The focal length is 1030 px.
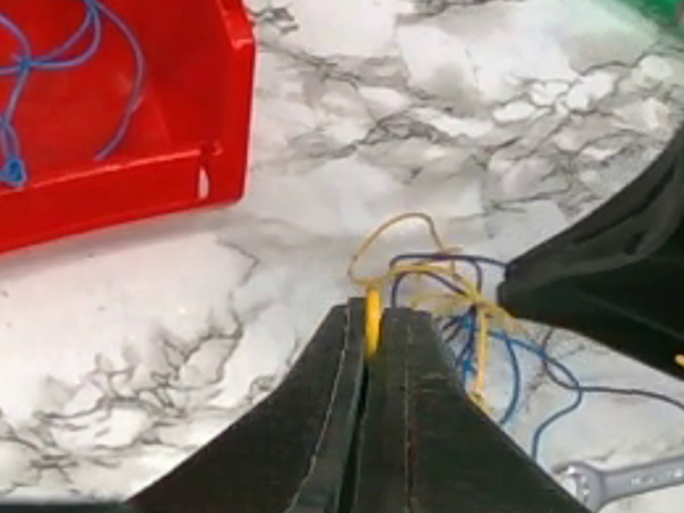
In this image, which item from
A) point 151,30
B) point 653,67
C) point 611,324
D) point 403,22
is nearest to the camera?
point 611,324

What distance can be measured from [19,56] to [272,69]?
0.324ft

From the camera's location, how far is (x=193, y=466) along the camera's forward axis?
0.089 meters

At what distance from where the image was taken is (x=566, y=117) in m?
0.482

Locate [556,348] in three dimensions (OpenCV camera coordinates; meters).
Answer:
(0.095, 0.040, 0.451)

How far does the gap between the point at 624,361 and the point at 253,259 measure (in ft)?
0.590

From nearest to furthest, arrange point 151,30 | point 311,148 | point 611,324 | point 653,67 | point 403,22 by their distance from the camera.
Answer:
point 611,324 < point 151,30 < point 311,148 < point 403,22 < point 653,67

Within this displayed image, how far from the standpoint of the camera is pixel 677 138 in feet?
1.049

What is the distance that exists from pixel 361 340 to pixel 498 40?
0.374 m

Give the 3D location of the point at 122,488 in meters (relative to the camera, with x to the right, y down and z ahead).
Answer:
(-0.075, 0.080, 0.367)

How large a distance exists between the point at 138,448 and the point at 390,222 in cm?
13.6

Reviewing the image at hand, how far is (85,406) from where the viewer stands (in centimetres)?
36.8

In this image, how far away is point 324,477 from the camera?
0.276 ft

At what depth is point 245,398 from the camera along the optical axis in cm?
39.1

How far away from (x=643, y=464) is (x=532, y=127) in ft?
0.527

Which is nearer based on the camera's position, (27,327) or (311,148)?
(27,327)

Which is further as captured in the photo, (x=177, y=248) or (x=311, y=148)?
(x=311, y=148)

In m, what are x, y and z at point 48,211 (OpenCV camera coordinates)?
(-0.093, -0.015, 0.338)

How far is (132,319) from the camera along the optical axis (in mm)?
381

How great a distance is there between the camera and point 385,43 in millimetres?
450

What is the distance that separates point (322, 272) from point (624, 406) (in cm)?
15.5

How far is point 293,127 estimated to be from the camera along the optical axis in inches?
16.66

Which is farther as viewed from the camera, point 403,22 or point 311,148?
point 403,22
